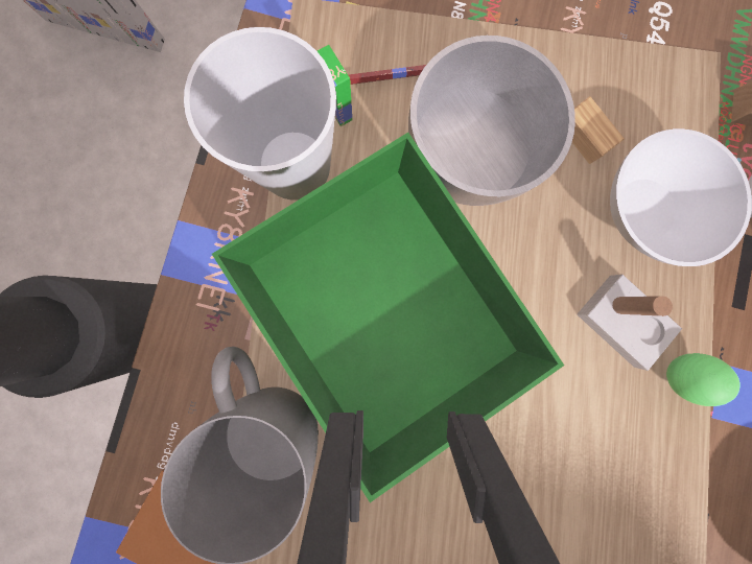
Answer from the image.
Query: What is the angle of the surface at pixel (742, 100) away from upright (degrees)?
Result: 0 degrees
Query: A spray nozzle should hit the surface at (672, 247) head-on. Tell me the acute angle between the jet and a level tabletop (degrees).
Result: 42 degrees
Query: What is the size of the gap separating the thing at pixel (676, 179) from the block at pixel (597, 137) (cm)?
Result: 1.7 cm
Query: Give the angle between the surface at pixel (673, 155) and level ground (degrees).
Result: 53 degrees
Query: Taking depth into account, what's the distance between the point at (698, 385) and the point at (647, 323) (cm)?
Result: 5.3 cm
